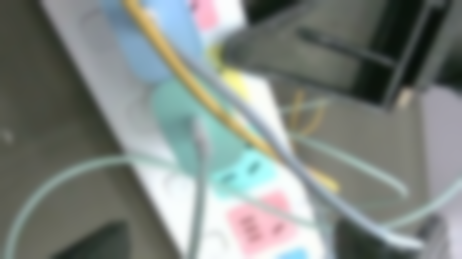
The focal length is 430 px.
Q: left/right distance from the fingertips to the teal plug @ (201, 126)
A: left 0.4 inches
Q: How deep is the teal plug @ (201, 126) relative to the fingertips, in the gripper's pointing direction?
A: 1.4 inches
